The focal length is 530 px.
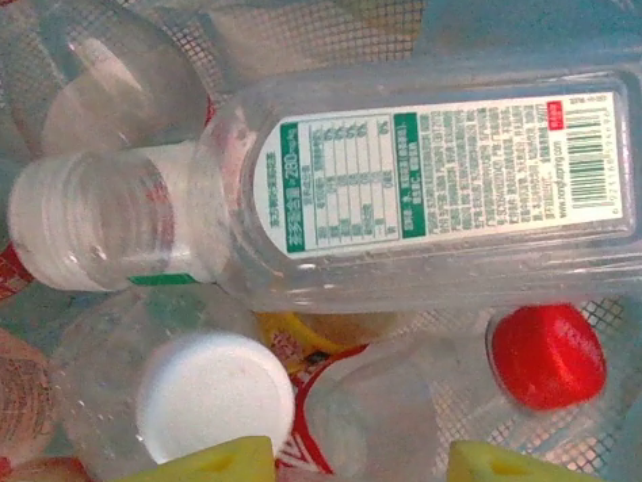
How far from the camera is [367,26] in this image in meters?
0.183

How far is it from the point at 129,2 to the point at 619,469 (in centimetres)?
20.4

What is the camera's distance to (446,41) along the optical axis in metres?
0.174

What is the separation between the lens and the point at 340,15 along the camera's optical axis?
0.180m

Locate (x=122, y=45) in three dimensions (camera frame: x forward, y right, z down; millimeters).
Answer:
(164, -59, -58)

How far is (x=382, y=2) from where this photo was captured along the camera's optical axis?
0.573 ft

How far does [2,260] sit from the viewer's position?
0.162 metres

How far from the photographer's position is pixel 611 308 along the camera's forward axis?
14.4 cm

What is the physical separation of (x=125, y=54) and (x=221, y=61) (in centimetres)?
4.4

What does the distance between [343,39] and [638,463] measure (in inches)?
6.23

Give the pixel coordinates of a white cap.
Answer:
[216, 396]

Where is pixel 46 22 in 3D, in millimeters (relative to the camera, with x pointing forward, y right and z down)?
(148, -73, -58)

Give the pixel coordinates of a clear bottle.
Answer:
[461,172]

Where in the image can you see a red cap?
[545,355]

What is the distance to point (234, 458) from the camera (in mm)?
79

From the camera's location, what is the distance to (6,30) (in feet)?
0.476
